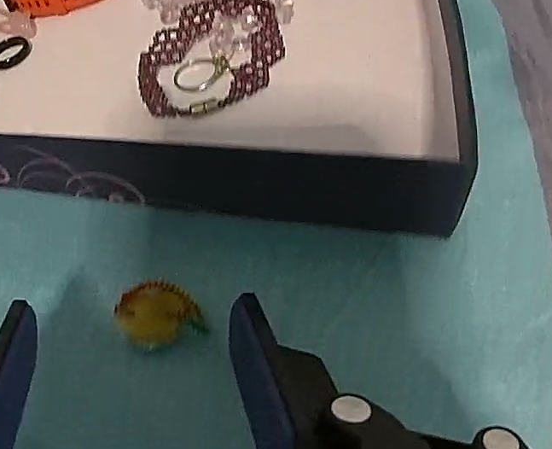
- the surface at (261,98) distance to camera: 7.3 inches
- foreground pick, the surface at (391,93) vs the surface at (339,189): the surface at (339,189)
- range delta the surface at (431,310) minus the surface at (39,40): -3.4 inches
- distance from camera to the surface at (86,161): 5.8 inches
